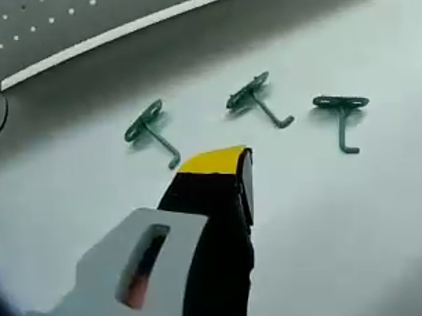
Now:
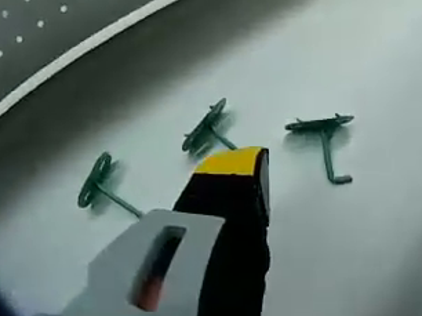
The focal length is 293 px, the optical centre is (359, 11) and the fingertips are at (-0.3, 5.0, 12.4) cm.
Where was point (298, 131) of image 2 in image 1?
[322, 106]
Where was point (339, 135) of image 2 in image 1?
[355, 115]
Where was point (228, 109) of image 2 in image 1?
[268, 82]
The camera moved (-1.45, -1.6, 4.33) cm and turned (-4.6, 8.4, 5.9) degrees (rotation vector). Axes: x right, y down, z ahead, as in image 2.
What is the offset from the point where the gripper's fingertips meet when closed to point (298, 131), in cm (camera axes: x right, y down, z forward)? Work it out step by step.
In image 1: (322, 106)
Lens distortion: too large to triangulate
Estimated depth ≈ 17.9 cm
Right of the camera ≈ -4.0 cm
Down from the camera ≈ 7.9 cm
Offset = (right, down, depth) − fingertips = (-4.0, 7.9, 17.9) − (-0.3, 5.0, 12.4) = (-3.7, 2.9, 5.5) cm
Would the fingertips close on that exact spot? no
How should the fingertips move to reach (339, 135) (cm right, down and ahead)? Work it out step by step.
In image 1: (355, 115)
Lens distortion: too large to triangulate
Estimated depth ≈ 18.5 cm
Right of the camera ≈ -1.3 cm
Down from the camera ≈ 8.4 cm
Offset = (right, down, depth) − fingertips = (-1.3, 8.4, 18.5) − (-0.3, 5.0, 12.4) = (-1.0, 3.4, 6.1) cm
Would the fingertips close on that exact spot? no
